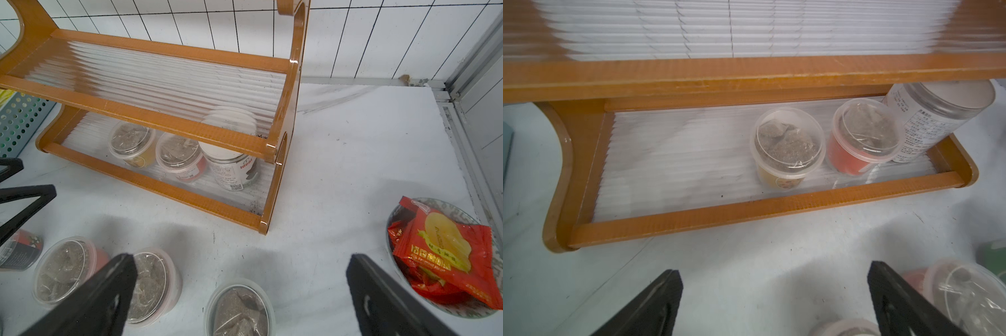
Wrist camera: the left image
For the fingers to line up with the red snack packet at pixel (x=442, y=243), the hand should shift 22.6 centimeters right.
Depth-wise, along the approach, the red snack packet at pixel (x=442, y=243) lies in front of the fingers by 11.5 centimeters.
